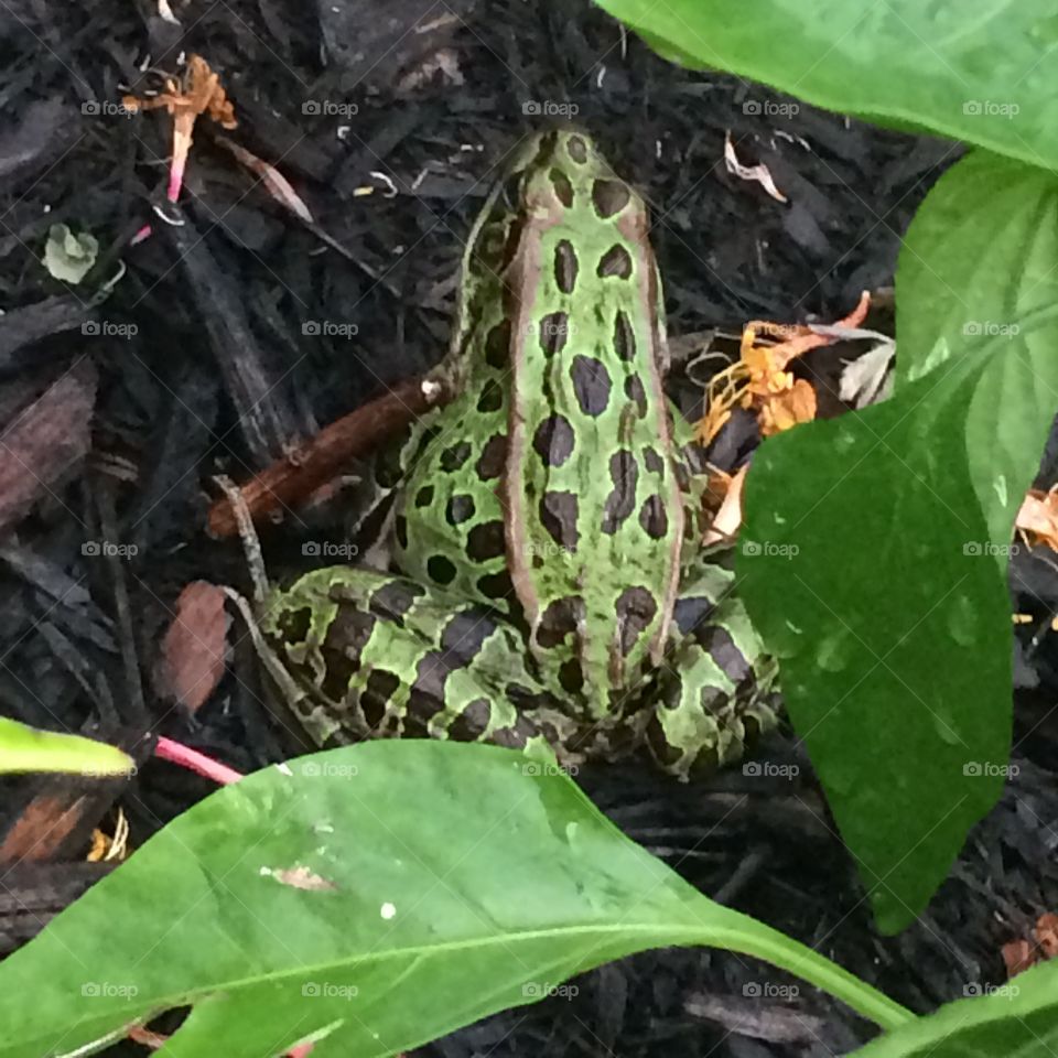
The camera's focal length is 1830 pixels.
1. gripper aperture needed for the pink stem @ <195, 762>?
around 0.2 cm
